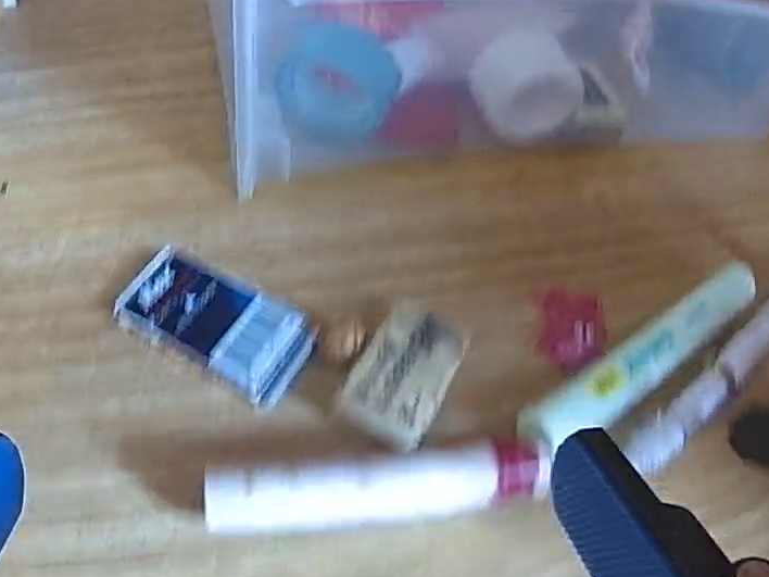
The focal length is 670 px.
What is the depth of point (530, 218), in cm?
22.1
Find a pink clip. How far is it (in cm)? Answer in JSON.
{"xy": [566, 325], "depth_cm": 19.2}
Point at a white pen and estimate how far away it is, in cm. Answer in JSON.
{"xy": [719, 374], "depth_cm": 16.1}
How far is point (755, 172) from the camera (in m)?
0.245
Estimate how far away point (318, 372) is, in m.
0.181
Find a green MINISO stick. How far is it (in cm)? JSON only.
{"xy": [635, 363], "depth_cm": 16.6}
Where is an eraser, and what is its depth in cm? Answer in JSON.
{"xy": [402, 374], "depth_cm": 16.9}
